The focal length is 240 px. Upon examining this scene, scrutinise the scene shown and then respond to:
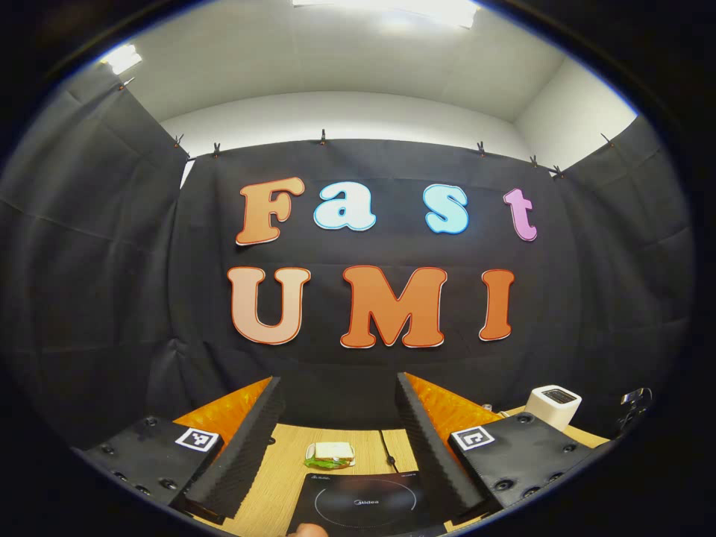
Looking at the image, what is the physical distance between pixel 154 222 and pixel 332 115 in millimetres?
2052

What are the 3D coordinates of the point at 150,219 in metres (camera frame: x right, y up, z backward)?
(-0.800, 0.223, -0.647)

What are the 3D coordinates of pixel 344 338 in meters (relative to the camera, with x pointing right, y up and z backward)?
(-0.043, -0.267, -0.771)

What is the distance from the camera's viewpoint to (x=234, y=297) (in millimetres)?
771

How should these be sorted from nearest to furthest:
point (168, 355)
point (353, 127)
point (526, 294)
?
point (168, 355) < point (526, 294) < point (353, 127)

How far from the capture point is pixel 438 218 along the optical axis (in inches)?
33.14

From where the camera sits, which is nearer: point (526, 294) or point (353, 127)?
point (526, 294)

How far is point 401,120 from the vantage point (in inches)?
76.96

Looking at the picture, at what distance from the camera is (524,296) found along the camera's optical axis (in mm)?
784

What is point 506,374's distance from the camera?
29.06 inches

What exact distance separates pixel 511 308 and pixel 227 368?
3.701 ft

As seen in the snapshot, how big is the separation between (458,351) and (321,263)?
0.617 metres

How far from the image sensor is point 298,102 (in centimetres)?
192.4

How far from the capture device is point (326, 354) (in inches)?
30.00

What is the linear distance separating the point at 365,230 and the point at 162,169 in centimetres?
94.8

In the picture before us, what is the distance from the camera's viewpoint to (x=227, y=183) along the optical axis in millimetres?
877

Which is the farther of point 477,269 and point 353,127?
point 353,127

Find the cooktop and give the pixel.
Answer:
(366, 502)
